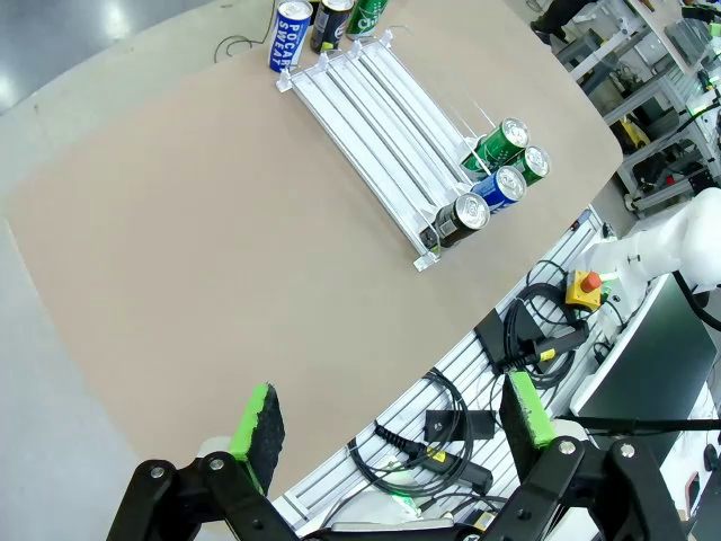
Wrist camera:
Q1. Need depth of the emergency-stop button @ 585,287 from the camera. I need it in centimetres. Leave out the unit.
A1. 80.0

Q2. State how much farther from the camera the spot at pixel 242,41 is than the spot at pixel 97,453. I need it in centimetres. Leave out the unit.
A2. 54.6

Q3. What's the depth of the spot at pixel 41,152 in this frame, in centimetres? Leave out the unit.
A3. 124.5

